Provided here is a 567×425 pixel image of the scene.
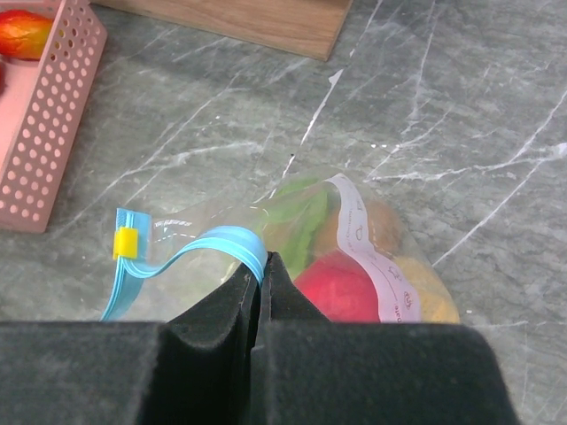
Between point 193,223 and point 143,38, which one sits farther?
point 143,38

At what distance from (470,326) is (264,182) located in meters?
0.233

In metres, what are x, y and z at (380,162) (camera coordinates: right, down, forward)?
(0.098, -0.050, 0.388)

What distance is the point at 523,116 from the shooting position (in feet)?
1.248

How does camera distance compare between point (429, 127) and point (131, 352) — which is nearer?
point (131, 352)

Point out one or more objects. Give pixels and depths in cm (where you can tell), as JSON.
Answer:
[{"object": "teal-blue zipper", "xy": [229, 238]}, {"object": "pink basket", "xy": [47, 134], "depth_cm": 39.9}, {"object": "yellow slider", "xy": [125, 242]}]

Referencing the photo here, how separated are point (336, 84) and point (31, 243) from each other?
0.379 m

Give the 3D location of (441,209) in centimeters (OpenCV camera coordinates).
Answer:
(15.0, -0.3, 36.6)

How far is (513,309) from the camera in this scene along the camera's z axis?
333 mm

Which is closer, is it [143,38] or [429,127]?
[429,127]

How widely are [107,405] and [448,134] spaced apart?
1.345 feet

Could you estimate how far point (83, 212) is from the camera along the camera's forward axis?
0.420 m

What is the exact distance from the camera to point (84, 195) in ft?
1.396

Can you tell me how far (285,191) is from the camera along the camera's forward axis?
0.392m

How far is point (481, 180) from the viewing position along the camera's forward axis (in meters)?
0.368

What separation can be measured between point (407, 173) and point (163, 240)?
25.6 centimetres

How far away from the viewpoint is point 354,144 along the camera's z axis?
397 mm

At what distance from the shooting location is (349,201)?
367 millimetres
